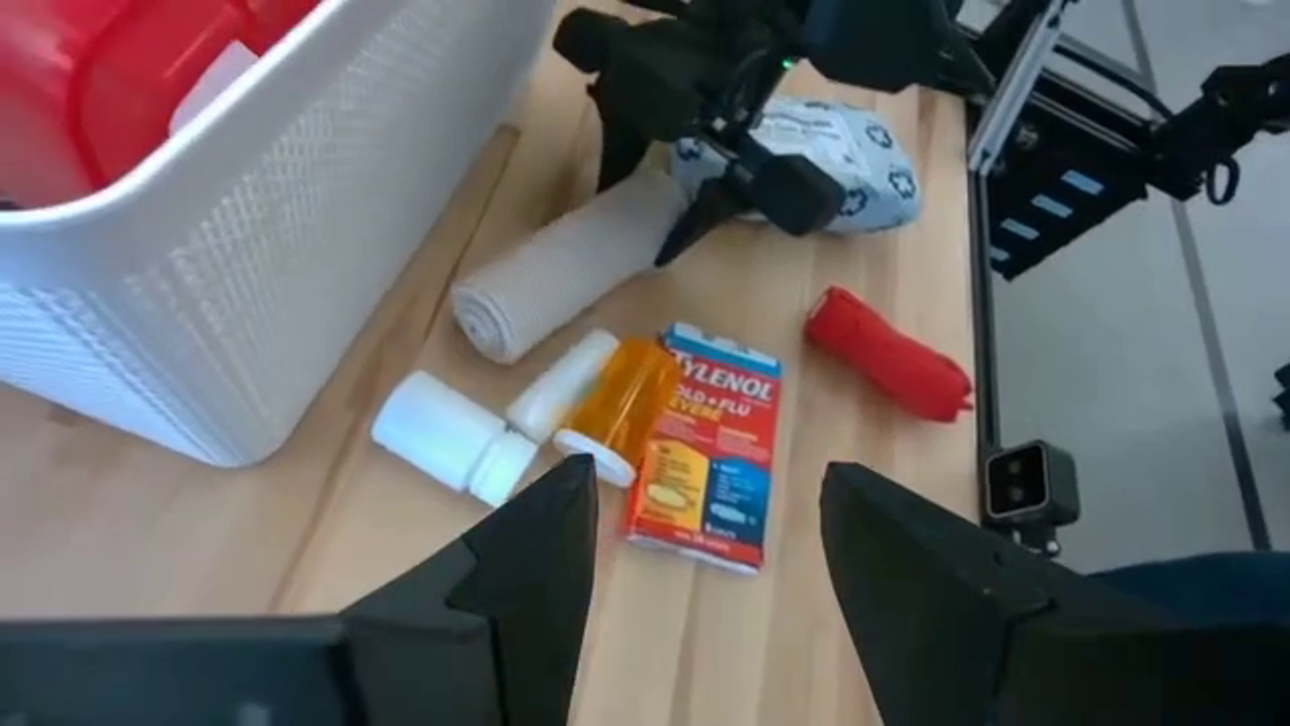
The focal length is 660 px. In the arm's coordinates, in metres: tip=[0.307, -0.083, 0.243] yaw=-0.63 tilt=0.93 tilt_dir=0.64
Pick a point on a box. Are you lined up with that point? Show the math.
Box: at (700, 491)
Spot straight below the gripper: (479, 653)
Offset right in the image ≈ 0.107 m
Offset up in the image ≈ 0.086 m
Image right, in the arm's axes = (cos(yaw), sin(yaw)) = (cos(-0.63), sin(-0.63)) = (0.808, -0.589)
Image up, in the arm's axes = (-sin(yaw), cos(yaw)) = (0.589, 0.808)
Move = offset right * image right + offset up * image up = 0.107 * (0.808, -0.589) + 0.086 * (0.589, 0.808) = (0.137, 0.006) m
Goal = tip + move = (0.307, -0.083) + (0.137, 0.006) = (0.444, -0.077) m
Distance to move = sqrt(0.137^2 + 0.006^2) = 0.137 m
Lined up (within 0.02 m)? 0.137 >= 0.02, so no
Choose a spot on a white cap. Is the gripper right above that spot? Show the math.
White cap: at (615, 472)
Spot straight below the gripper: (479, 653)
Offset right in the image ≈ 0.055 m
Offset up in the image ≈ 0.087 m
Image right, in the arm's axes = (cos(yaw), sin(yaw)) = (cos(-0.63), sin(-0.63)) = (0.808, -0.589)
Image up, in the arm's axes = (-sin(yaw), cos(yaw)) = (0.589, 0.808)
Move = offset right * image right + offset up * image up = 0.055 * (0.808, -0.589) + 0.087 * (0.589, 0.808) = (0.096, 0.038) m
Goal = tip + move = (0.307, -0.083) + (0.096, 0.038) = (0.403, -0.045) m
Distance to move = sqrt(0.096^2 + 0.038^2) = 0.103 m
Lined up (within 0.02 m)? 0.103 >= 0.02, so no
